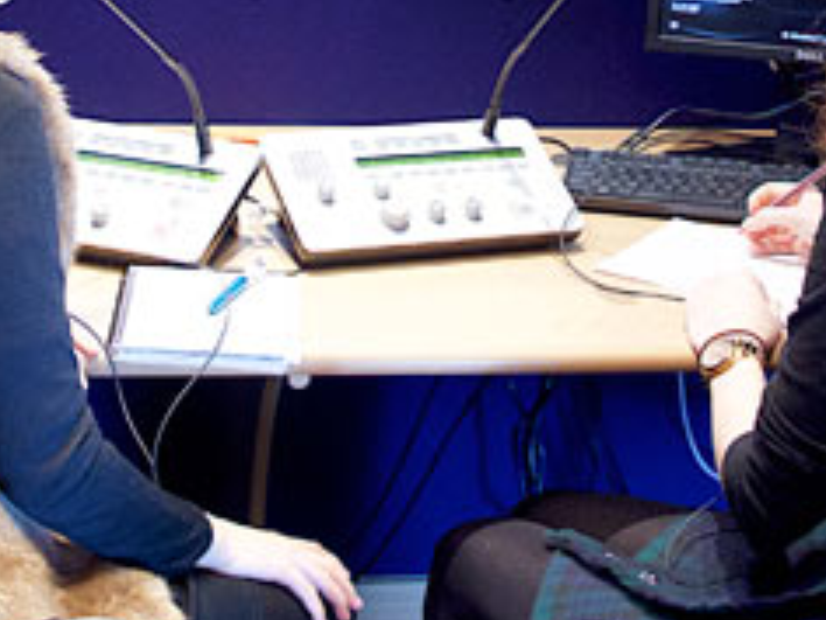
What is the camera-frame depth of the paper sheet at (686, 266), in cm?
195.9
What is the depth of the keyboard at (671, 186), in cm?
215.4
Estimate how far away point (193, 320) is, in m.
1.737
